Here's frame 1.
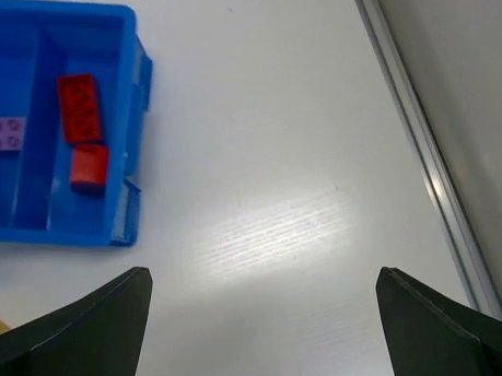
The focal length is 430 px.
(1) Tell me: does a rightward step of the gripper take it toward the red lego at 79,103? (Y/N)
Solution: N
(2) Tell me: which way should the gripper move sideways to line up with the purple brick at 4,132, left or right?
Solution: left
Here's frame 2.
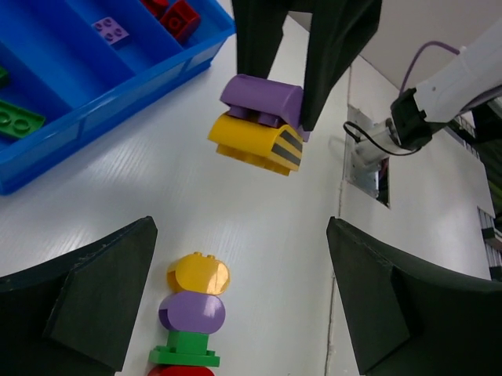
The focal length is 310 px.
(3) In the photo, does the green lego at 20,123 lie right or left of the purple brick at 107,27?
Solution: left
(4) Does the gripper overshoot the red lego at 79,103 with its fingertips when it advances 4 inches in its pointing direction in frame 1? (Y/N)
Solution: N
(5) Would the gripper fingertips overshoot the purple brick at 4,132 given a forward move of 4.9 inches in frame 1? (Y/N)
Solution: N
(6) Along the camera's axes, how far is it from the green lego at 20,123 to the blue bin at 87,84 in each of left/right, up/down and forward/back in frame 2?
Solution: 1.3 inches right; 2.3 inches up; 2.4 inches forward
